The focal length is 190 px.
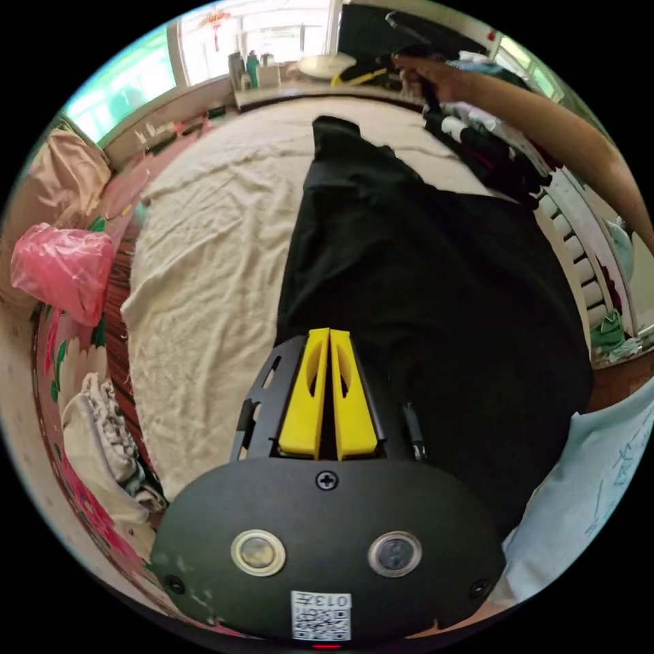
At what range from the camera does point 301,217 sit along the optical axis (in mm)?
233

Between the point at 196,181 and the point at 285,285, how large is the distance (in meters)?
0.33

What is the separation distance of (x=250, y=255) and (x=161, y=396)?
0.21m

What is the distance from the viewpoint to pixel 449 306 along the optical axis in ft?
0.72

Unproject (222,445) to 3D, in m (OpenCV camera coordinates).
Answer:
(-0.116, 0.121, 0.168)

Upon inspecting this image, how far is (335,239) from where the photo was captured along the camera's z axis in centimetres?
22.8

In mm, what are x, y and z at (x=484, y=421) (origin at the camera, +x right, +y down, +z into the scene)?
(195, 111, 181)

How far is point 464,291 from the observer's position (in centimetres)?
22.6

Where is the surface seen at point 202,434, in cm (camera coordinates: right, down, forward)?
(-14.1, 11.3, 16.8)

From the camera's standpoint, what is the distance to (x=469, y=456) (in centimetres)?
16.8

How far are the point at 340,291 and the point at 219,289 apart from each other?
145 millimetres

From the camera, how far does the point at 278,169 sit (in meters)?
0.26

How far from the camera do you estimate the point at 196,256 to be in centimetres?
21.4

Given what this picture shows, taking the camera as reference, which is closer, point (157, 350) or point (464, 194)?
point (157, 350)

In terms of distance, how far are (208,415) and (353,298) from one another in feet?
0.68

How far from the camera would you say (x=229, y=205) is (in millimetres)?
238

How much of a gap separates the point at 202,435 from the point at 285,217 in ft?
0.96

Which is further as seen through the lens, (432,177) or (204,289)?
(432,177)

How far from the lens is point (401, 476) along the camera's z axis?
46 mm

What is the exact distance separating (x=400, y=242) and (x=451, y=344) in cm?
14.9

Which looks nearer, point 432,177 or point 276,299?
point 276,299
